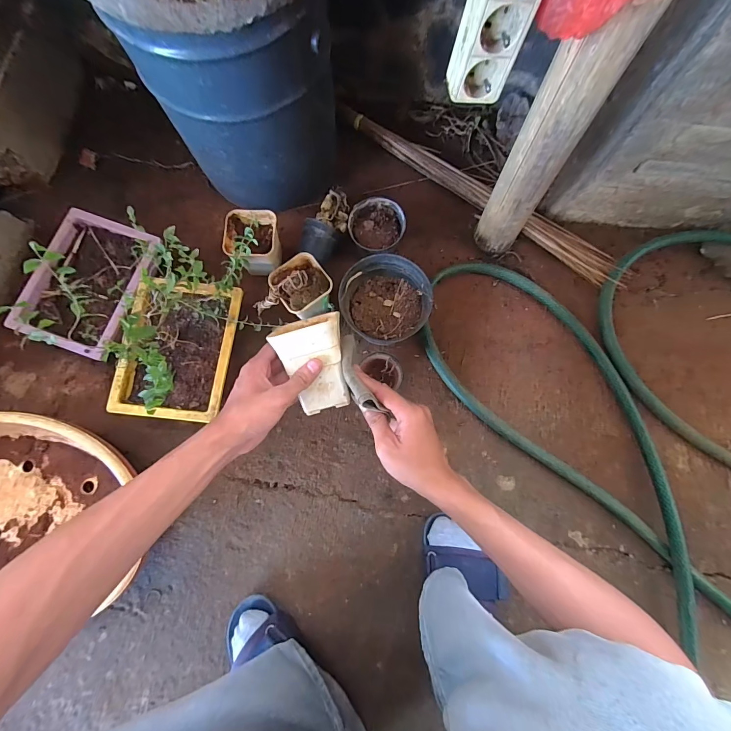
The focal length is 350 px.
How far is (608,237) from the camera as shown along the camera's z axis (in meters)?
0.703

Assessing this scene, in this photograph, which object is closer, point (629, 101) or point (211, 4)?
point (211, 4)

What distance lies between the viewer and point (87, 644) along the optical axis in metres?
0.539

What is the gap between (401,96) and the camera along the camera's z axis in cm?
72.9

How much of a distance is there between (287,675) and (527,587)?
1.017 ft

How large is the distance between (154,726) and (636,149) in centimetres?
88.5

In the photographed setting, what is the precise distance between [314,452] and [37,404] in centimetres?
48.9

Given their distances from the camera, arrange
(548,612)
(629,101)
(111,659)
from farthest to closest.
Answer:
(111,659) > (629,101) > (548,612)

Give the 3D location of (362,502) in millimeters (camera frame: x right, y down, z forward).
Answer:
(-5, 228, 585)

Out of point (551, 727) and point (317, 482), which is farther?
point (317, 482)

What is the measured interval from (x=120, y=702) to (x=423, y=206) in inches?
38.22

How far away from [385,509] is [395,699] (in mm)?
265

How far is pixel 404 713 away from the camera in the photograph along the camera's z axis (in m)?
0.516

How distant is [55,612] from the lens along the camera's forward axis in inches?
9.23

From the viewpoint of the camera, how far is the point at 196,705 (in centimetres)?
31.7

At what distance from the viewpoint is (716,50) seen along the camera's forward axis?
0.404 metres

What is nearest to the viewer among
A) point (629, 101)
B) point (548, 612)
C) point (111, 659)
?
point (548, 612)

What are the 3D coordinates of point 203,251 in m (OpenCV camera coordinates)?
(-0.313, -0.220, 0.680)

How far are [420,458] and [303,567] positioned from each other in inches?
13.35

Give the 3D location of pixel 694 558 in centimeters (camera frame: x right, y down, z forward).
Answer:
(53.7, 31.4, 57.2)

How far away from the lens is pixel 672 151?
0.529 meters

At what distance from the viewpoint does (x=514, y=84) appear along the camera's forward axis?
27.86 inches

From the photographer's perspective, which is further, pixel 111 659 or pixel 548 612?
pixel 111 659
